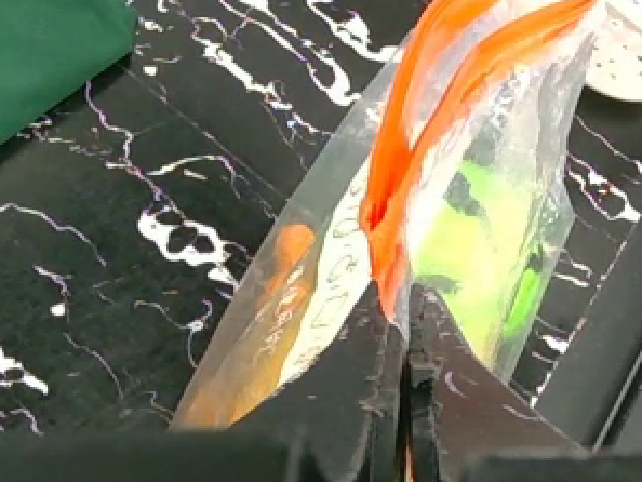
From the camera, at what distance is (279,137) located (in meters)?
0.443

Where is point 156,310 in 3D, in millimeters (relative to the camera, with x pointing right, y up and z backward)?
(-71, -30, -385)

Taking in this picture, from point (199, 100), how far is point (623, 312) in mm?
255

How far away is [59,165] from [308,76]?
140 millimetres

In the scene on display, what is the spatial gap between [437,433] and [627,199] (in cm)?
43.7

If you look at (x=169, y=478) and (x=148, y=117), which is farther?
(x=148, y=117)

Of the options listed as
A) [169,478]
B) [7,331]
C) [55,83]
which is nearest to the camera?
[169,478]

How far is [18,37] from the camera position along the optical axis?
0.406 metres

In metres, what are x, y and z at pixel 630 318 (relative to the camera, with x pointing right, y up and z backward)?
(0.170, -0.043, -0.451)

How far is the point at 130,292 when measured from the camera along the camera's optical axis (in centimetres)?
38.6

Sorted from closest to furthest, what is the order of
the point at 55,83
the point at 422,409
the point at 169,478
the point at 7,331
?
1. the point at 169,478
2. the point at 422,409
3. the point at 7,331
4. the point at 55,83

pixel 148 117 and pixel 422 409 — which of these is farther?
pixel 148 117

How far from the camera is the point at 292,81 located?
18.19 inches

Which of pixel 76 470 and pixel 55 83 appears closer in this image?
pixel 76 470

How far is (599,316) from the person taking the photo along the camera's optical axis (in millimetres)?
446

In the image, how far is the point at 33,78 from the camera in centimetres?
40.2

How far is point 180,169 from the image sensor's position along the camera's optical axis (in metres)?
0.420

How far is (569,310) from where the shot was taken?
0.438 m

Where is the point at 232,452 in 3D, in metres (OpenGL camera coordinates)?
(-0.004, -0.009, -0.036)

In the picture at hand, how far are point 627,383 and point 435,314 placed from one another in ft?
1.127

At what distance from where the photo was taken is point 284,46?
471 millimetres

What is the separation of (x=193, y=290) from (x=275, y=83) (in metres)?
0.130
